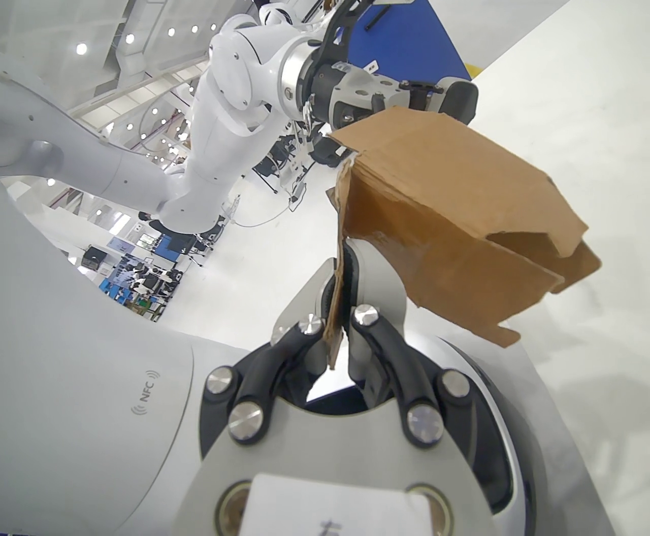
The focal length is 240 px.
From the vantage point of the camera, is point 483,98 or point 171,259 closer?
point 483,98

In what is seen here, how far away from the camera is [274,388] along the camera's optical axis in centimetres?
6.5

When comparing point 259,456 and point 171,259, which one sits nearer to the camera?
point 259,456

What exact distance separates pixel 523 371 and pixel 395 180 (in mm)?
252

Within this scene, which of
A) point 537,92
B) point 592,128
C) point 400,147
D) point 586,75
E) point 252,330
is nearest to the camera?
point 400,147

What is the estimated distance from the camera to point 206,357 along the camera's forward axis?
27.6 centimetres

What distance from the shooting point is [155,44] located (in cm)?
447.5

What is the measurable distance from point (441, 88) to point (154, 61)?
6917 mm

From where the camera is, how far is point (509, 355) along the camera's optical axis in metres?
0.246

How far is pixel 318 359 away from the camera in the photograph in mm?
83

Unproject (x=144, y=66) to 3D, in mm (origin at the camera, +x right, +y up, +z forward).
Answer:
(-3693, 3689, 4587)

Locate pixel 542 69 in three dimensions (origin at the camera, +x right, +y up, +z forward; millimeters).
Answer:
(366, 308, 388)

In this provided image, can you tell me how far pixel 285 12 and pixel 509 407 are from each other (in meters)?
2.354

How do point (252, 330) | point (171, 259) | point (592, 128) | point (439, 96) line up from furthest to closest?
point (171, 259) → point (252, 330) → point (592, 128) → point (439, 96)

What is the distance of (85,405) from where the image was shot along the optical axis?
16.5cm

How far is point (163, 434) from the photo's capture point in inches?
7.52

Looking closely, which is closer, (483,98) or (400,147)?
(400,147)

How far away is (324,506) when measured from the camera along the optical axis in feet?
0.138

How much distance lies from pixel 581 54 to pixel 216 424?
62.6 centimetres

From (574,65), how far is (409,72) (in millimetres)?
944

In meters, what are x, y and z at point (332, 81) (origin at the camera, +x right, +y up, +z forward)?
(0.005, 0.155, 0.221)

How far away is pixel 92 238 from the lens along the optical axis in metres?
4.149

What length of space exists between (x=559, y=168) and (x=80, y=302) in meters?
0.550
